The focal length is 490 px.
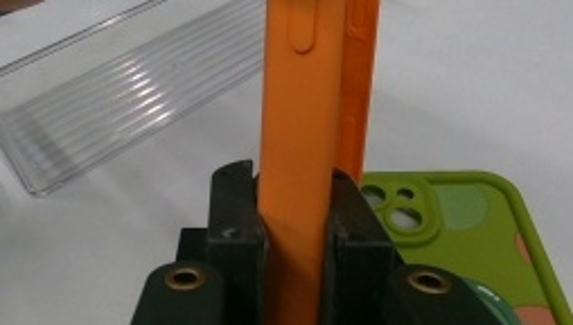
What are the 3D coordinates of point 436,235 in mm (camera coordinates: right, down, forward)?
(58, 29, 201)

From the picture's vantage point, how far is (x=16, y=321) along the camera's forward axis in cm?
19.2

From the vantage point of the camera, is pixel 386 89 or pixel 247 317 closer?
pixel 247 317

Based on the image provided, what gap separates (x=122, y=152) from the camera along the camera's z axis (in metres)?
0.268

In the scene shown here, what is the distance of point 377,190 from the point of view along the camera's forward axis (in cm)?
22.2

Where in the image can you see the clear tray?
(125,86)

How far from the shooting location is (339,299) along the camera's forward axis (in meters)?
0.075

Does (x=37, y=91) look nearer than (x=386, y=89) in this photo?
Yes

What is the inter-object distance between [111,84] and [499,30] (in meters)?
0.250

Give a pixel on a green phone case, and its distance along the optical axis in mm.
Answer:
(474,222), 206 mm

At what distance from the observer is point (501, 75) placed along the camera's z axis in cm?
30.0

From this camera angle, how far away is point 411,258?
0.194 metres

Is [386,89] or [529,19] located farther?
[529,19]

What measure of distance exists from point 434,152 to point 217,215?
0.194 metres

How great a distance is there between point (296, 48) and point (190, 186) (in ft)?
0.603

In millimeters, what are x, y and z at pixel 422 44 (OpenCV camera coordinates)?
(88, -77, 331)

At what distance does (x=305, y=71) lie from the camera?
0.072 meters

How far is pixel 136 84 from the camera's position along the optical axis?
0.304 meters

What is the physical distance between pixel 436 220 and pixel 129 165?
6.14 inches
